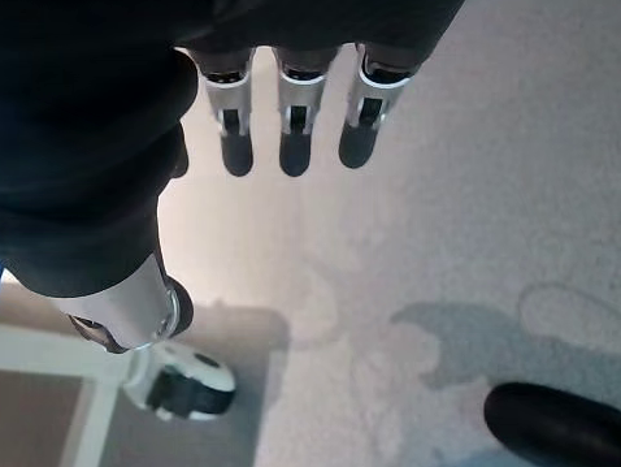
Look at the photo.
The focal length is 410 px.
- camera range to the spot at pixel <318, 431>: 458mm
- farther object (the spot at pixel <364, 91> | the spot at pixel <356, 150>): the spot at pixel <356, 150>
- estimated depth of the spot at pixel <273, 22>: 76mm
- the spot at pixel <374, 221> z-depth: 518mm
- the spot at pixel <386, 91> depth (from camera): 151mm
